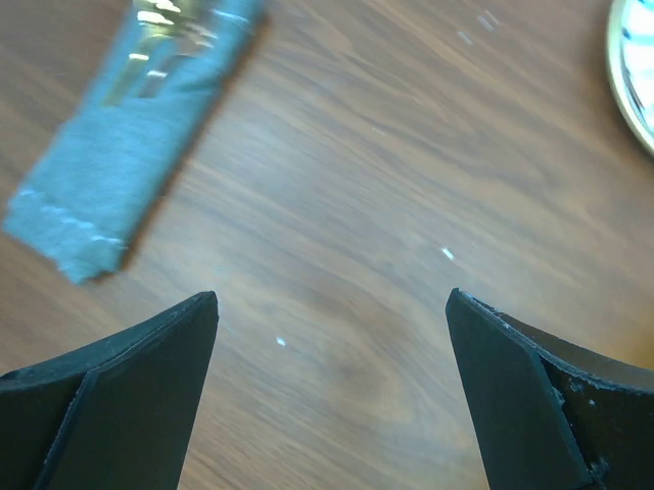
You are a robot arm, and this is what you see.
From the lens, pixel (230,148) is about 313 mm away.
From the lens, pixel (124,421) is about 84 mm away.
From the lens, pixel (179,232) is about 312 mm away.
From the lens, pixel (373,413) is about 294 mm away.
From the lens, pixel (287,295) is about 303 mm away.
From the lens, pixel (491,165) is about 298 mm away.
